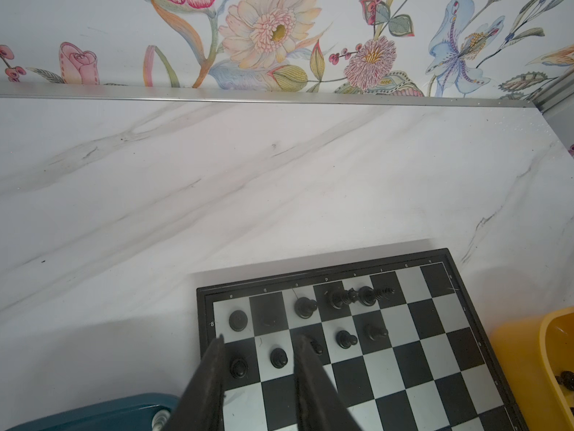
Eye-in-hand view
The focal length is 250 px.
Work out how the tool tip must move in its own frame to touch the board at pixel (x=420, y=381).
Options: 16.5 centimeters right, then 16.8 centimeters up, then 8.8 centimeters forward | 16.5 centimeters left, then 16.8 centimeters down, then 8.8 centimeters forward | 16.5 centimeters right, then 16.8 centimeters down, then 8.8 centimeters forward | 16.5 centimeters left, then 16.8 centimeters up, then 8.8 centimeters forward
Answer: 16.5 centimeters right, then 16.8 centimeters down, then 8.8 centimeters forward
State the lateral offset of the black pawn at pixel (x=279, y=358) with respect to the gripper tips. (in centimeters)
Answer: 2.0 centimeters right
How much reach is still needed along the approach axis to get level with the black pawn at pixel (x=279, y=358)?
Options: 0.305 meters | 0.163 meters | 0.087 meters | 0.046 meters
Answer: 0.087 meters
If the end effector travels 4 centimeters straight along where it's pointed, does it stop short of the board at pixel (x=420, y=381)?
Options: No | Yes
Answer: Yes
